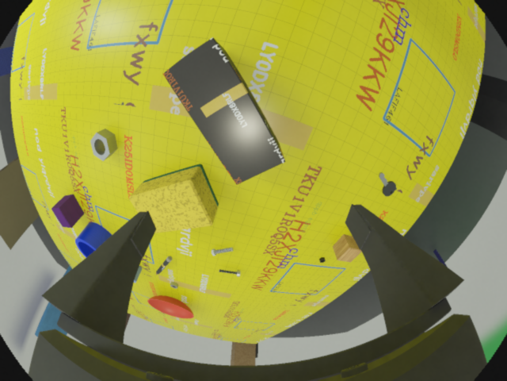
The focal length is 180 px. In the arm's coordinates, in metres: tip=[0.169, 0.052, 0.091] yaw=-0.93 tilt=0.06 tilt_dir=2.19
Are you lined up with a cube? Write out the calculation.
Cube: pixel (346, 248)
Where the gripper would land: (253, 167)
Offset right in the picture ≈ 0.129 m
Offset up in the picture ≈ -0.132 m
Picture right, in the arm's axes = (cos(yaw), sin(yaw)) = (cos(-0.93), sin(-0.93)) = (0.598, -0.802)
Picture up, in the arm's axes = (-sin(yaw), cos(yaw)) = (0.802, 0.598)
Move = offset right × picture right + offset up × picture up = 0.129 × (0.598, -0.802) + (-0.132) × (0.802, 0.598) = (-0.029, -0.182) m
Goal = tip + move = (0.169, 0.052) + (-0.029, -0.182) = (0.140, -0.130) m
Distance to move = √((-0.029)² + (-0.182)²) = 0.184 m
Lined up (within 0.02 m)? 0.184 ≥ 0.02, so no
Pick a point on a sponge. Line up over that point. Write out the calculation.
Sponge: pixel (177, 199)
Where the gripper would land: (253, 167)
Offset right in the picture ≈ -0.074 m
Offset up in the picture ≈ -0.037 m
Picture right, in the arm's axes = (cos(yaw), sin(yaw)) = (cos(-0.93), sin(-0.93)) = (0.598, -0.802)
Picture up, in the arm's axes = (-sin(yaw), cos(yaw)) = (0.802, 0.598)
Move = offset right × picture right + offset up × picture up = -0.074 × (0.598, -0.802) + (-0.037) × (0.802, 0.598) = (-0.074, 0.037) m
Goal = tip + move = (0.169, 0.052) + (-0.074, 0.037) = (0.095, 0.089) m
Distance to move = √((-0.074)² + 0.037²) = 0.083 m
Already lined up (within 0.02 m)? 0.083 ≥ 0.02, so no
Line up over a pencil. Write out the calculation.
Pencil: pixel (164, 264)
Where the gripper would land: (253, 167)
Offset right in the picture ≈ -0.166 m
Offset up in the picture ≈ -0.206 m
Picture right, in the arm's axes = (cos(yaw), sin(yaw)) = (cos(-0.93), sin(-0.93)) = (0.598, -0.802)
Picture up, in the arm's axes = (-sin(yaw), cos(yaw)) = (0.802, 0.598)
Move = offset right × picture right + offset up × picture up = -0.166 × (0.598, -0.802) + (-0.206) × (0.802, 0.598) = (-0.264, 0.010) m
Goal = tip + move = (0.169, 0.052) + (-0.264, 0.010) = (-0.095, 0.062) m
Distance to move = √((-0.264)² + 0.010²) = 0.264 m
Already lined up (within 0.02 m)? 0.264 ≥ 0.02, so no
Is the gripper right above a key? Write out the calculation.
Key: pixel (387, 186)
Where the gripper would land: (253, 167)
Offset right in the picture ≈ 0.174 m
Offset up in the picture ≈ -0.043 m
Picture right, in the arm's axes = (cos(yaw), sin(yaw)) = (cos(-0.93), sin(-0.93)) = (0.598, -0.802)
Picture up, in the arm's axes = (-sin(yaw), cos(yaw)) = (0.802, 0.598)
Move = offset right × picture right + offset up × picture up = 0.174 × (0.598, -0.802) + (-0.043) × (0.802, 0.598) = (0.070, -0.165) m
Goal = tip + move = (0.169, 0.052) + (0.070, -0.165) = (0.239, -0.113) m
Distance to move = √(0.070² + (-0.165)²) = 0.179 m
Lined up (within 0.02 m)? 0.179 ≥ 0.02, so no
